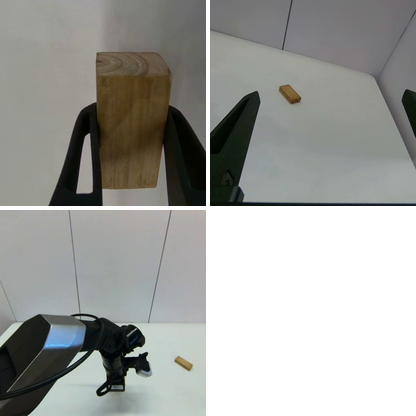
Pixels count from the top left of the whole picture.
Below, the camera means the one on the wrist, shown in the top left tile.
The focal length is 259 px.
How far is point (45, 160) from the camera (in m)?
0.20
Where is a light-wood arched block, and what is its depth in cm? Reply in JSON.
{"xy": [131, 120], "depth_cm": 10.8}
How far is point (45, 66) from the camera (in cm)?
16.0
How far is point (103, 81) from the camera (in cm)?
9.9
